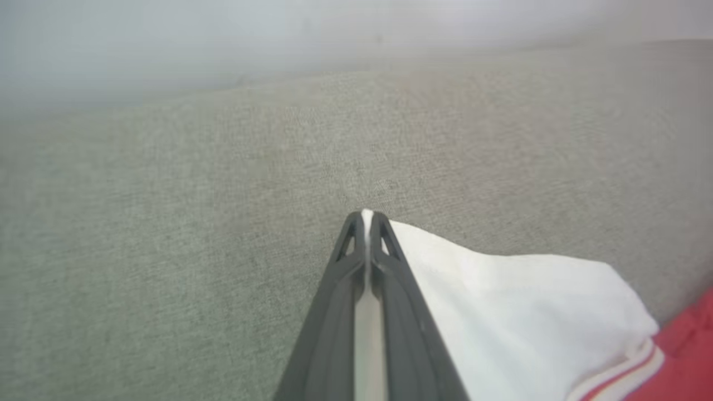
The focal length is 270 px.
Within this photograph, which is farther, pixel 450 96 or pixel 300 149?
pixel 450 96

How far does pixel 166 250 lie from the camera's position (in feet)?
0.389

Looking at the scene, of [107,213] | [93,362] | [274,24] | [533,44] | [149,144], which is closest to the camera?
[93,362]

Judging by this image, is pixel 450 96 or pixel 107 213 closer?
pixel 107 213

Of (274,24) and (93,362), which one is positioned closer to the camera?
(93,362)

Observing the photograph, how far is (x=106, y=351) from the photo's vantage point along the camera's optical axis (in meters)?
0.098

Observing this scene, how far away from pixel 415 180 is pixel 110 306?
0.153 metres

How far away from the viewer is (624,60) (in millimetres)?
251

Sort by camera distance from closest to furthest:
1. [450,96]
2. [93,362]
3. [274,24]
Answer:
[93,362] → [450,96] → [274,24]

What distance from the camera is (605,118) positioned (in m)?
0.226

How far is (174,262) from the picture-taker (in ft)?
0.382

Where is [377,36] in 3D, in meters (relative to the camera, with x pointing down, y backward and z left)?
(-0.177, -0.302, -0.027)

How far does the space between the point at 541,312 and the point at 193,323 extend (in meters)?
0.155

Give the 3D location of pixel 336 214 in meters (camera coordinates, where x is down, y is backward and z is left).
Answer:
(0.010, -0.139, 0.009)

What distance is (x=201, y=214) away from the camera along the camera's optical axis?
12.9cm

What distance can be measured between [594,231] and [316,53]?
0.966 feet

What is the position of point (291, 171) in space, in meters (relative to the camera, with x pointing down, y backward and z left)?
(-0.012, -0.149, 0.034)

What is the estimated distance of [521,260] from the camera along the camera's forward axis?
0.141 metres

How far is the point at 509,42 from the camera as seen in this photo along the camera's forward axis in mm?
367

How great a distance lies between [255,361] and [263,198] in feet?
0.235

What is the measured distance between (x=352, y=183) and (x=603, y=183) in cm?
17.8

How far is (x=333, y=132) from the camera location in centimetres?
16.8

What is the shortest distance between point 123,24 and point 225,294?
0.834ft
